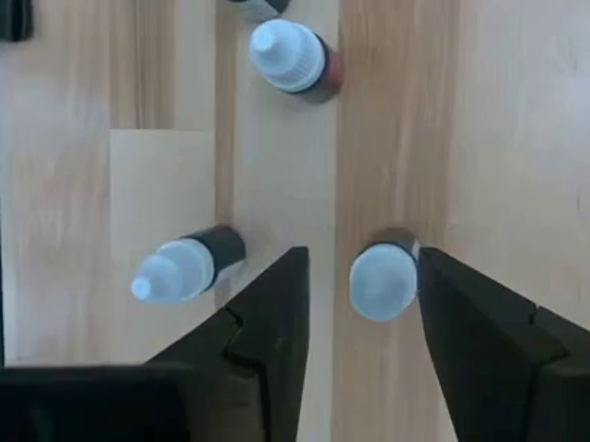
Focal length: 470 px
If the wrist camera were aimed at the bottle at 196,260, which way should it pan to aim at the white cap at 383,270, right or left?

Right.

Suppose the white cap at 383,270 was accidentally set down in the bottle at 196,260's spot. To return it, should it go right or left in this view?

Right.

